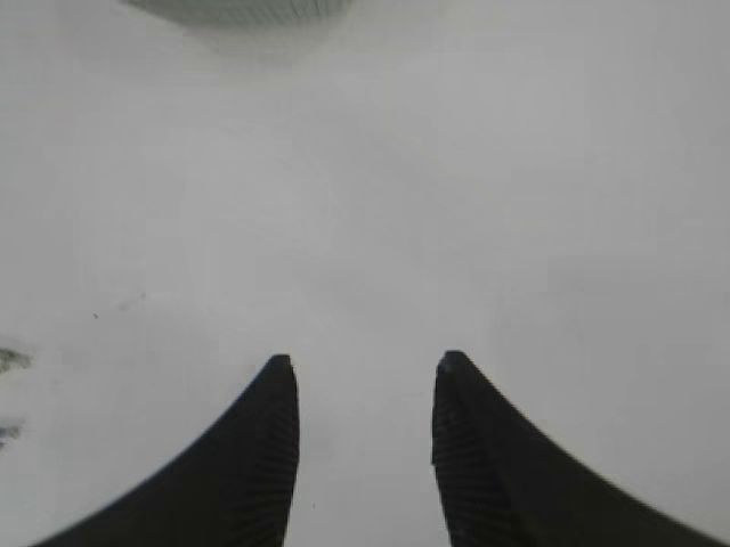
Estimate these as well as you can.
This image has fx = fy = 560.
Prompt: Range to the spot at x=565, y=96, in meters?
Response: Roughly 0.325 meters.

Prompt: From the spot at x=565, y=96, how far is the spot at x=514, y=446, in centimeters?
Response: Roughly 28.6 centimeters in a straight line.

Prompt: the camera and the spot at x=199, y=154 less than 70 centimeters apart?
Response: Yes.

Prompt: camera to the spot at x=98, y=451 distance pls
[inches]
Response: Around 13.5 inches.

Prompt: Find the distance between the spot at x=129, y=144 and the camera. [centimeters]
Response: Its depth is about 33.2 centimeters.

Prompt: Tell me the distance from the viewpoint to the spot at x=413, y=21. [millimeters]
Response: The spot at x=413, y=21 sits about 325 millimeters away.

